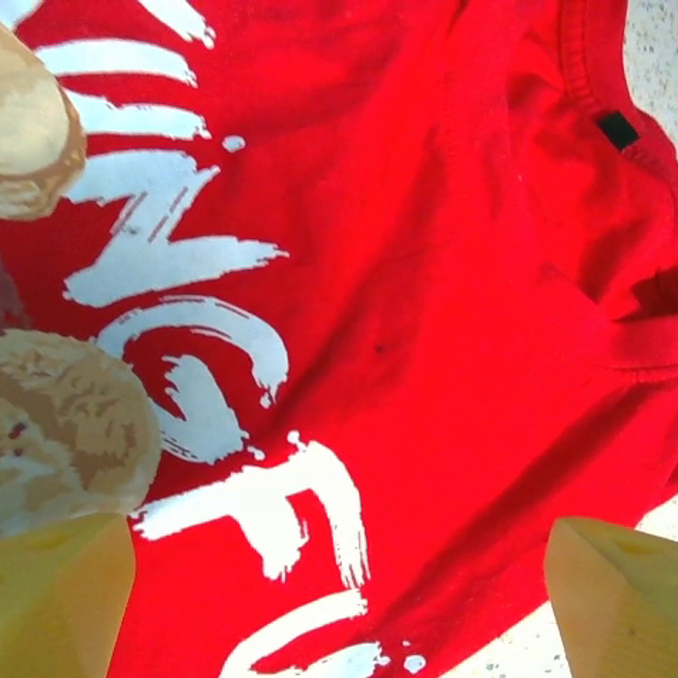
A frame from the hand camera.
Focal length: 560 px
Query: Which way and how far, horizontally and vertically, to line the fingers up with the bright red soft cloth t-shirt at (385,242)?
Result: Right by 0.6 in and up by 0.8 in.
Query: The bright red soft cloth t-shirt: still ahead of the fingertips after they advance 2.2 in in the direction they face? Reply YES or NO.
Result: YES.
